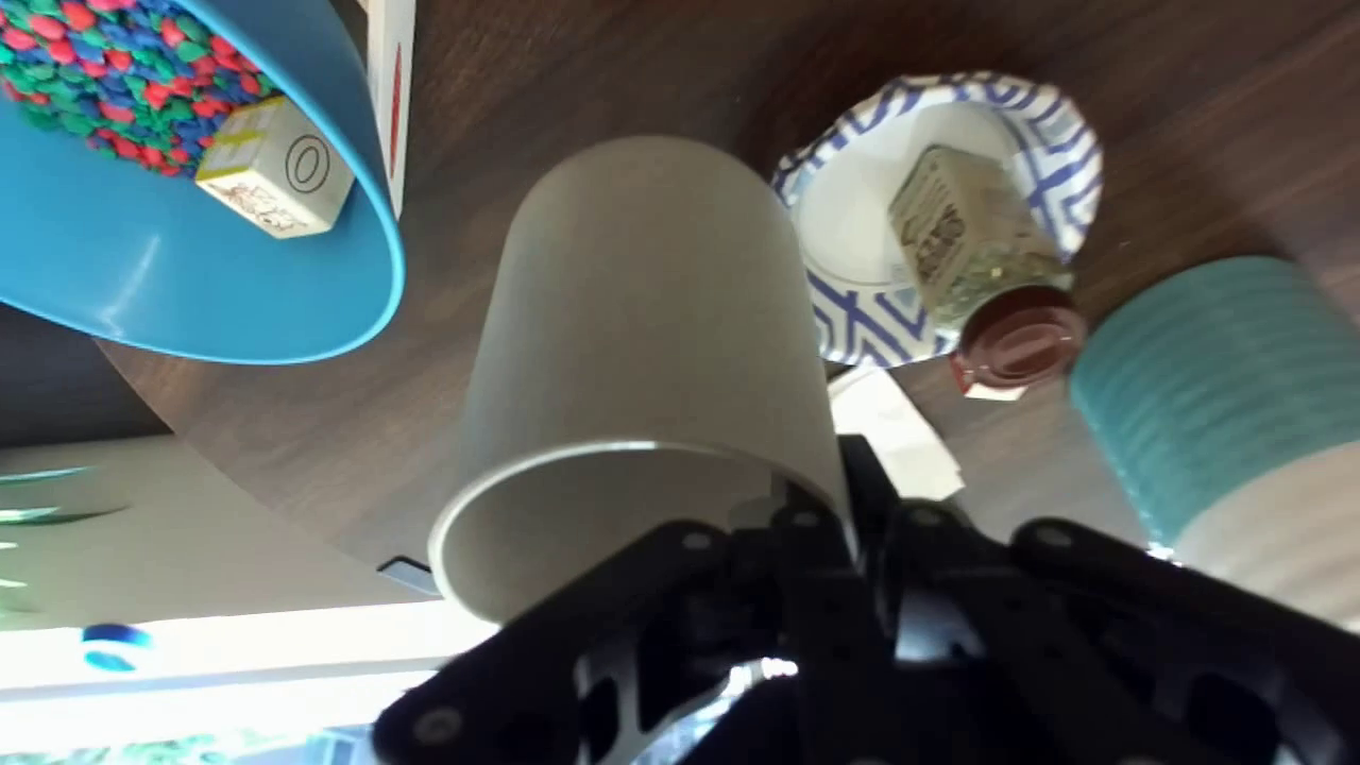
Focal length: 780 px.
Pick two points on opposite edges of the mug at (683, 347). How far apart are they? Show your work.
True size ~ 7.6 cm
Edges: (465, 406), (811, 314)
Apparent size = sqrt((811 - 465)**2 + (406 - 314)**2) = 358 px
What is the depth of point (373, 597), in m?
0.982
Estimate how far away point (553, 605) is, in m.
0.104
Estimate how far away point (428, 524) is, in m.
0.541
